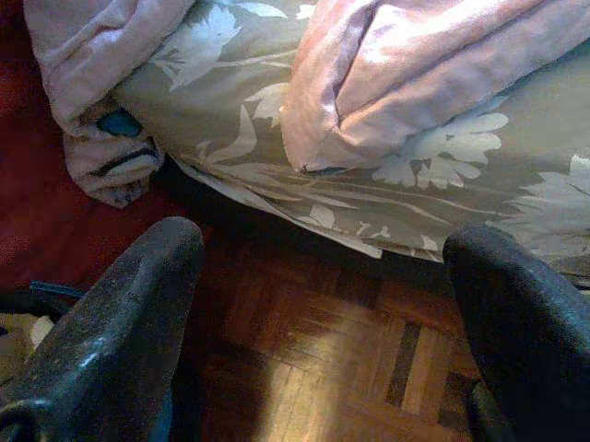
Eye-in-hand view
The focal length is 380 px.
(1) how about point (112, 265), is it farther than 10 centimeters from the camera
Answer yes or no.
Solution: No
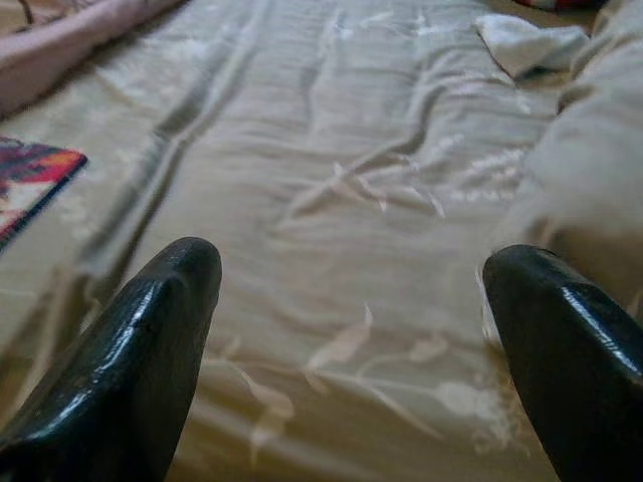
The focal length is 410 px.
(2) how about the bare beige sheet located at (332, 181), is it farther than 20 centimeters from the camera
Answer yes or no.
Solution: Yes
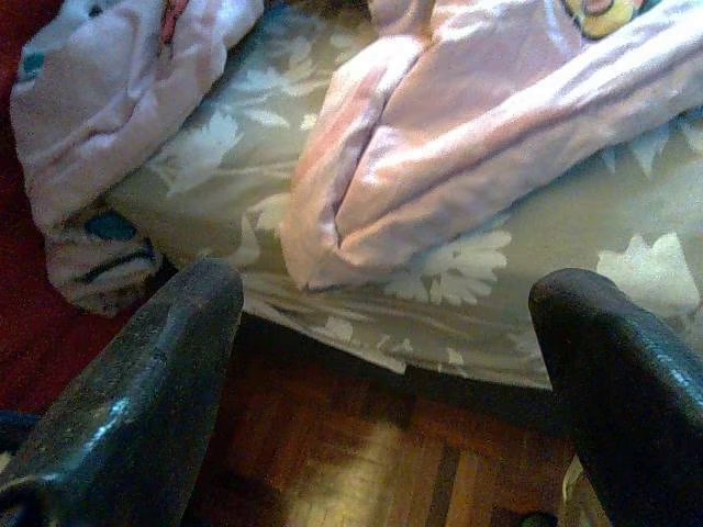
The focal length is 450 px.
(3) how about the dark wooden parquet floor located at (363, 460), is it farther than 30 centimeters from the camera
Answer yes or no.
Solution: Yes
